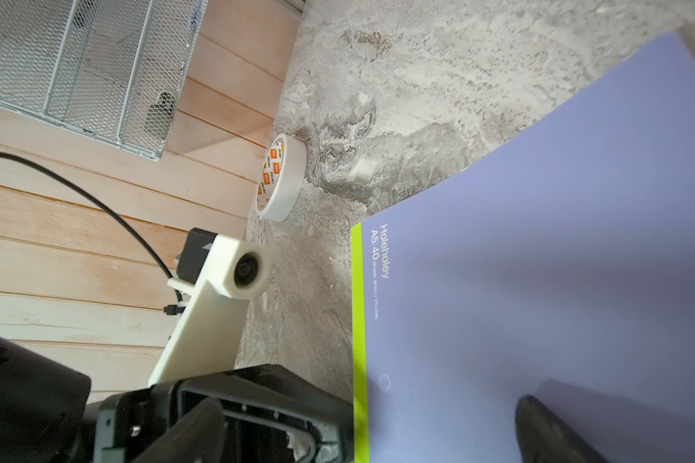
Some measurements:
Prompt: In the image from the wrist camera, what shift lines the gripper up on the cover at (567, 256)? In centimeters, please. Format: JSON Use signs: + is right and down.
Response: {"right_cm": 6.2, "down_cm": -4.0}

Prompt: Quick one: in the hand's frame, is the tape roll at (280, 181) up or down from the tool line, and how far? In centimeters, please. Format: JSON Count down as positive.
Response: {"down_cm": -0.1}

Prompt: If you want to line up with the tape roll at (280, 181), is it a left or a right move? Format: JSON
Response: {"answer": "left"}

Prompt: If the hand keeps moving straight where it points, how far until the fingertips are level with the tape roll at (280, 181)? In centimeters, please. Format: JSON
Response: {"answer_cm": 24.1}

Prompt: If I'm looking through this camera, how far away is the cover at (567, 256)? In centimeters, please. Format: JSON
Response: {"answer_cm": 9.8}

